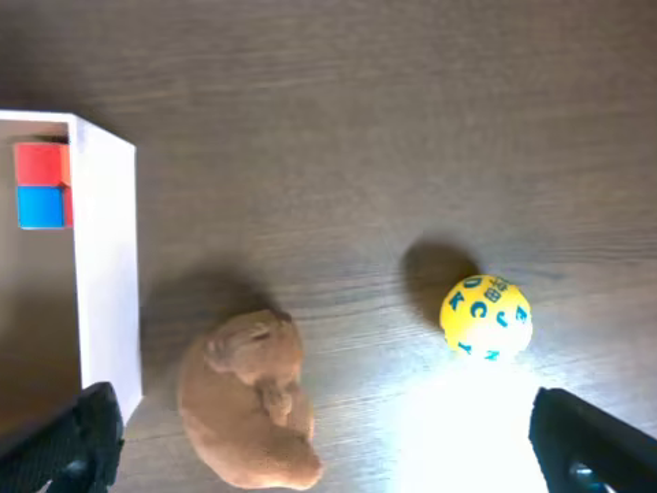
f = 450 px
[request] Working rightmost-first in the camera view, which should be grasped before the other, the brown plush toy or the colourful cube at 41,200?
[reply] The brown plush toy
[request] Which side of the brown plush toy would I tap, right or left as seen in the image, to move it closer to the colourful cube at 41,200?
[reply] Right
